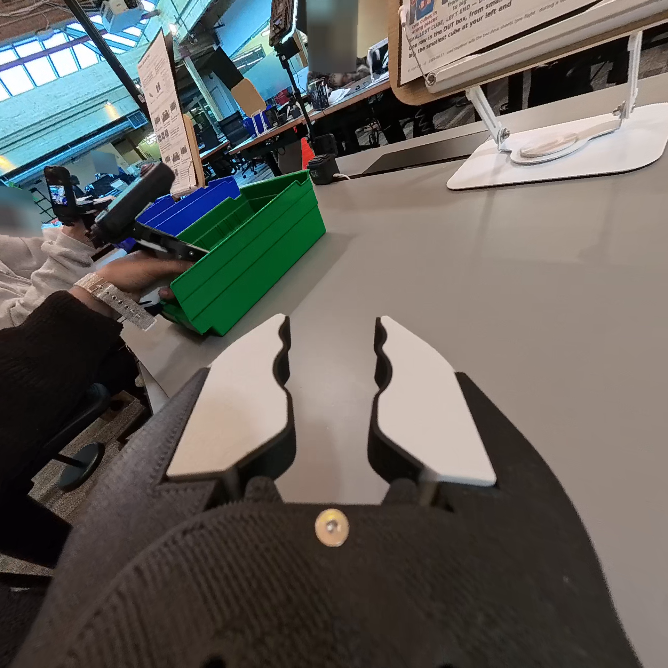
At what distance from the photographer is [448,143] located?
0.564 m

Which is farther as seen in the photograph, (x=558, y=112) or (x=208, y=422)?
(x=558, y=112)

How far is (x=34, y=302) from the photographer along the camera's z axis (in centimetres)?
63.3

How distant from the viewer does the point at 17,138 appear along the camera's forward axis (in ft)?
14.590

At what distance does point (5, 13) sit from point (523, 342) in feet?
23.394

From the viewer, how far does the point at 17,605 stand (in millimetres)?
211

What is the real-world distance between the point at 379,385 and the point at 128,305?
0.396 m

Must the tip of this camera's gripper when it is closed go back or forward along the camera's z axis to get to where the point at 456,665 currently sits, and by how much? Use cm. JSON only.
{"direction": "back", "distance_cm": 10.8}

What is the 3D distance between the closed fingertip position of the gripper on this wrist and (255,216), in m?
0.307

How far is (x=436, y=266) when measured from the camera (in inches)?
12.54

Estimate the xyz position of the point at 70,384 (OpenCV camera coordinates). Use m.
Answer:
(-0.309, 0.059, 0.329)

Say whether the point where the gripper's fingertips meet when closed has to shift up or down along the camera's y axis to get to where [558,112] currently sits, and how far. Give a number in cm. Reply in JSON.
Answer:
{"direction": "up", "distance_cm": 35.6}

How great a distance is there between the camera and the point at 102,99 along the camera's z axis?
15.915 ft

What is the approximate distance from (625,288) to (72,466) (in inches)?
85.74

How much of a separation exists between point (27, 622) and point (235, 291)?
0.342 m

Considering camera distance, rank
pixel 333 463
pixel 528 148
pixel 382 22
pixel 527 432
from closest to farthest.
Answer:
pixel 527 432 < pixel 333 463 < pixel 528 148 < pixel 382 22

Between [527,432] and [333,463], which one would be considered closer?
[527,432]

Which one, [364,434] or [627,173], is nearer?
[364,434]

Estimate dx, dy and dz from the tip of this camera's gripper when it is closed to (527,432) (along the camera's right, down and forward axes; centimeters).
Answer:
(12.1, 6.8, 2.9)

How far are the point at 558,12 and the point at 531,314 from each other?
0.271 m

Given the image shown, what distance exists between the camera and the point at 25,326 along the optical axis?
12.31 inches

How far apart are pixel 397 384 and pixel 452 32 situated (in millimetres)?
421

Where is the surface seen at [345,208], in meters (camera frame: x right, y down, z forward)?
(0.022, -0.247, 0.552)

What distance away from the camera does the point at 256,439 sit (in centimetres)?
7.0

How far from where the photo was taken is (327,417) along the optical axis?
24.0cm

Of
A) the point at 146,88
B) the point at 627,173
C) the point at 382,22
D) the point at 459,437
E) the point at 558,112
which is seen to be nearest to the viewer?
the point at 459,437

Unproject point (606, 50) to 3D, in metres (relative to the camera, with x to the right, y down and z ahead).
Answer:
(1.321, -1.375, 1.360)
